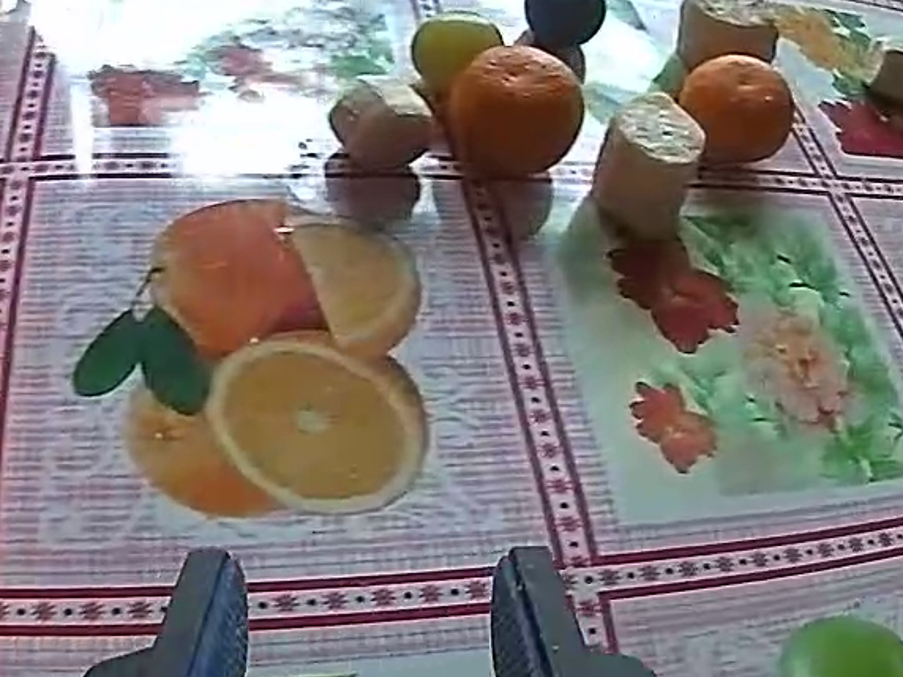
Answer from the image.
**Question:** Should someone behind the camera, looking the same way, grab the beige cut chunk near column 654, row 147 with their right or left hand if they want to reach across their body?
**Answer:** Left

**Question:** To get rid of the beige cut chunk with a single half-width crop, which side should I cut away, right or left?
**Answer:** Right

